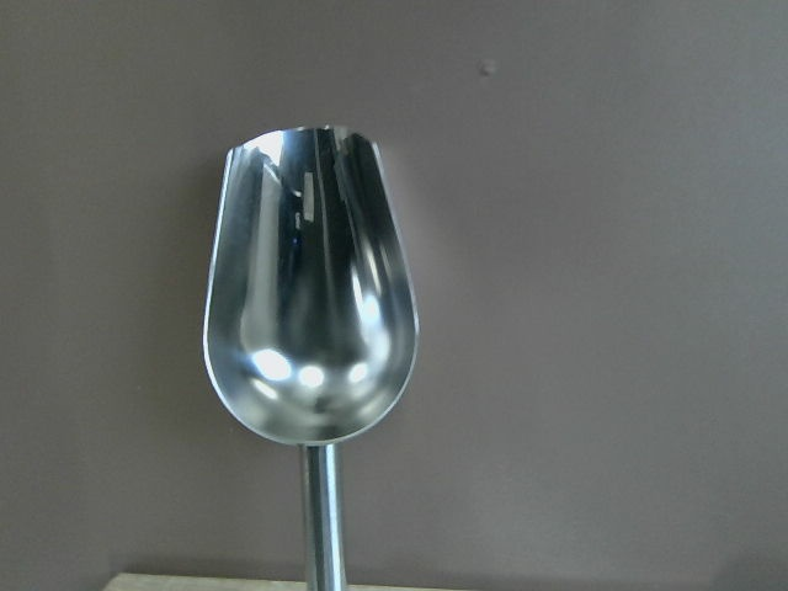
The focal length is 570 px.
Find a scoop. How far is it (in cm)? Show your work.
Pixel: (310, 333)
Edge pixels: (204, 346), (411, 367)
Apparent size = √((411 − 204)² + (367 − 346)²) = 208 px
Real size ≈ 10.4 cm
Depth = focal length × real size ÷ apparent size = 570 × 10.4 ÷ 208 = 28.5 cm
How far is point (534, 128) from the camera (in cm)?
27.9
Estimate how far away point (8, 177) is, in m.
0.309
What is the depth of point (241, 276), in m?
0.280
